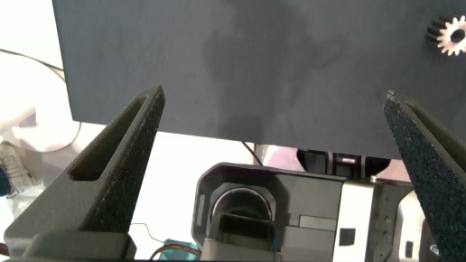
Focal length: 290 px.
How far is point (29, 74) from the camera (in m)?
1.19
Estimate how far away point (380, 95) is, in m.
0.37
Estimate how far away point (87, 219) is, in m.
0.07
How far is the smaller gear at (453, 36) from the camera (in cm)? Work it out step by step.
True span ≈ 4.0 cm
Opposite edges: (451, 17), (455, 54)
Apparent span = √((455 - 451)² + (54 - 17)²) = 37 px
Distance from the camera = focal length × true span / apparent span = 290 × 4.0 / 37 = 31.4 cm
